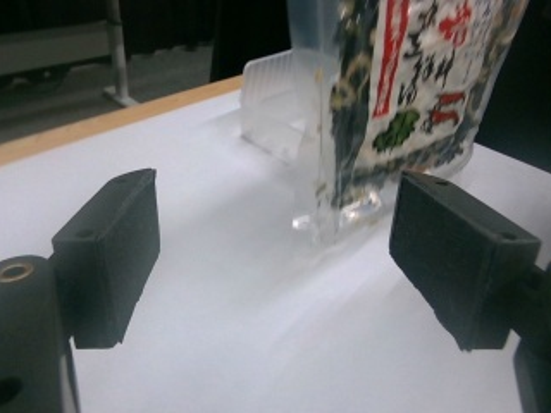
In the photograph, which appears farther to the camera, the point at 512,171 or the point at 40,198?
the point at 512,171

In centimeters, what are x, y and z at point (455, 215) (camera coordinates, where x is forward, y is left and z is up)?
(8.5, -4.0, -0.2)

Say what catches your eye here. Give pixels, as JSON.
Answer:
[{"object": "snack bag", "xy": [410, 78]}]

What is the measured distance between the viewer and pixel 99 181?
38.6cm

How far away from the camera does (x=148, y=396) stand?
231 mm

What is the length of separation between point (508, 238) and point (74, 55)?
1.915m

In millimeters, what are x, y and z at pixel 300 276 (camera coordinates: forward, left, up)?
(331, -21, -61)

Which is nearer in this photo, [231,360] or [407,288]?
[231,360]

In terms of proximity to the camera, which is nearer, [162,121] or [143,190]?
[143,190]

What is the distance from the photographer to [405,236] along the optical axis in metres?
0.104

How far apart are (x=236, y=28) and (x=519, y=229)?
4.862 feet

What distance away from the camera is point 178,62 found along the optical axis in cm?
239.5

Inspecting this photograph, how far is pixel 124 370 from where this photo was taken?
0.788ft

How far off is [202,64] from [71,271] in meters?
2.578

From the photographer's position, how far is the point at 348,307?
1.026 ft

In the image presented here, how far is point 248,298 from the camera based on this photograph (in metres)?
0.303

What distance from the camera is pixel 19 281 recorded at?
0.063 meters

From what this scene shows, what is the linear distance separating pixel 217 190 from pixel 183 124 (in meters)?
0.151
